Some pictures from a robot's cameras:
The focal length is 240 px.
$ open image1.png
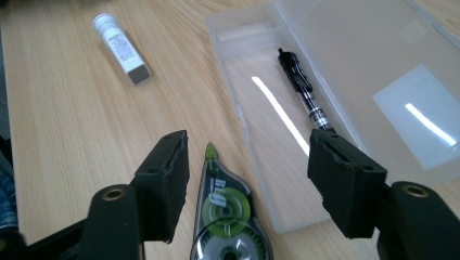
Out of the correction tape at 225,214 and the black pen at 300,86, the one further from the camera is the black pen.
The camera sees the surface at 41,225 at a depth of 169 millimeters.
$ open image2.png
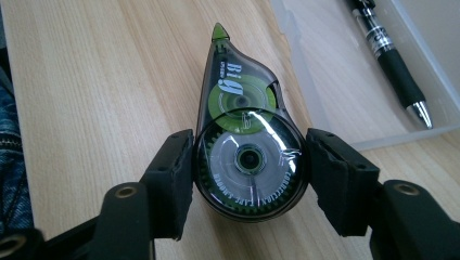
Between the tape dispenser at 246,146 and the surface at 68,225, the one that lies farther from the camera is the surface at 68,225.
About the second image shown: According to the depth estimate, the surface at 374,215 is 66 millimeters from the camera.
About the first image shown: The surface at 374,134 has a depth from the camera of 182 millimeters.
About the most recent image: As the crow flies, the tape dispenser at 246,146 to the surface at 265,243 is 62 millimeters.
